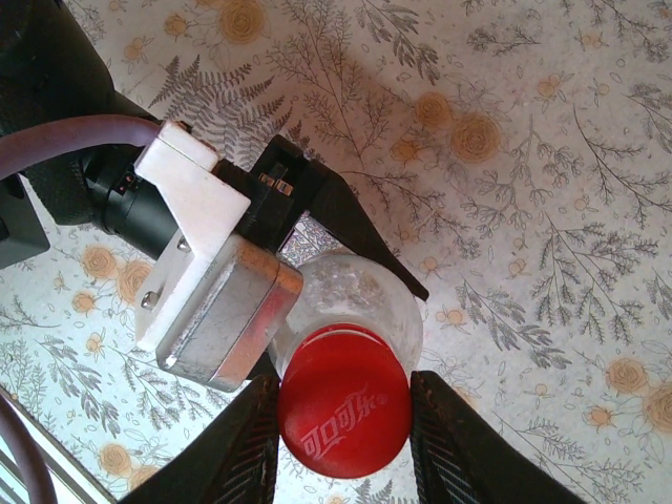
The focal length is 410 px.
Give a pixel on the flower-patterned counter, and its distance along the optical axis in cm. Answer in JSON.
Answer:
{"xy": [525, 158], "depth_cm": 31.8}

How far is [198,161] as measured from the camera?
0.103 metres

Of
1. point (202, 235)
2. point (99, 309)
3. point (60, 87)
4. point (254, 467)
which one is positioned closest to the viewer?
point (254, 467)

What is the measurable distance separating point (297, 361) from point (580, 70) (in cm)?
33.8

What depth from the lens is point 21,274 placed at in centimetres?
36.4

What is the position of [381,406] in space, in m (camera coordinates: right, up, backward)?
(0.010, -0.033, -0.089)

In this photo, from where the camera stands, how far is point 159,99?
346mm

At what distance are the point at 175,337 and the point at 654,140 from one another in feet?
1.199

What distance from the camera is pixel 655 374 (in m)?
0.314

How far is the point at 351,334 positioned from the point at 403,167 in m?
0.253

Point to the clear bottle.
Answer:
[352,299]

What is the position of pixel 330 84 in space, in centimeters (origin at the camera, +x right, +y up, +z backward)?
(-0.6, 13.9, -33.1)

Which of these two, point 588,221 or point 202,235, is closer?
point 202,235

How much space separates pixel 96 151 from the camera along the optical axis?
0.167 m

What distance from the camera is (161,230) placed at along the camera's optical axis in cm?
17.5

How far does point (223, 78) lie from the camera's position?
13.39 inches

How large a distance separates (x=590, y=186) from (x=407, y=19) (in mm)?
195

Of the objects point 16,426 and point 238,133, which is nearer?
point 16,426

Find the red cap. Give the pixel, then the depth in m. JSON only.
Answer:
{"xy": [344, 401], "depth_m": 0.089}

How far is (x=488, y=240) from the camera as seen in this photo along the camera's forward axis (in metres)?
0.323
